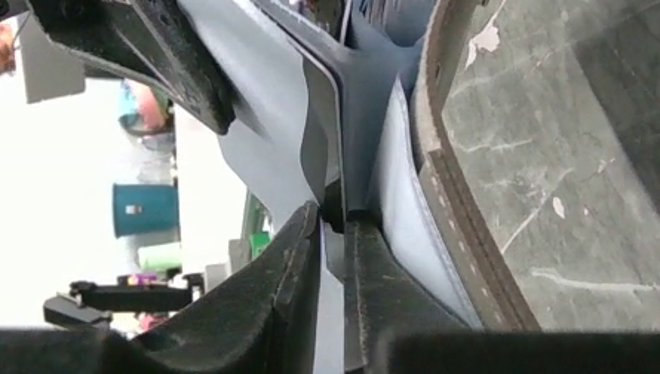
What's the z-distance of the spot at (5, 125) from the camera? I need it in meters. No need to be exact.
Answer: About 2.99 meters.
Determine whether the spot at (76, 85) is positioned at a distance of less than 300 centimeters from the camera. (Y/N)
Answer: Y.
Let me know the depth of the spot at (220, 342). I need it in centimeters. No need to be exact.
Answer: About 7 centimeters.
